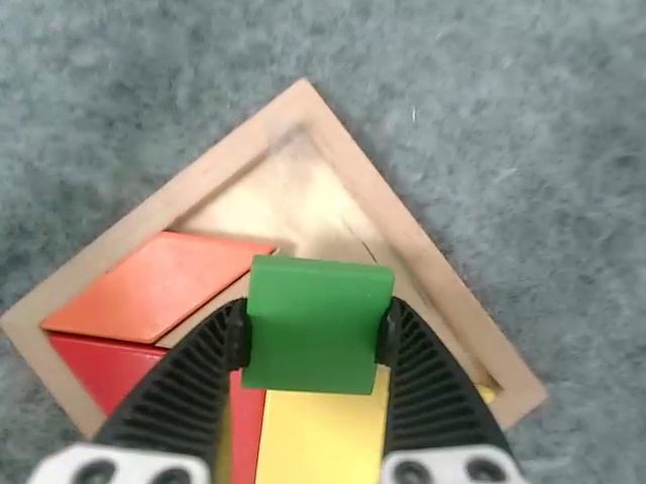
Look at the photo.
3D dist the surface at (113, 163) to the surface at (637, 70) (inches): 7.5
distance camera to the tray at (404, 242) (inches): 6.2
the surface at (637, 70) range from camera (inches): 6.3
d(the surface at (334, 230), the green square at (319, 323)) (inches): 1.9
the green square at (319, 323) depth from viewpoint (inches): 4.6
depth to the surface at (400, 140) (inches): 6.5
the surface at (334, 230) camera distance (inches): 6.3
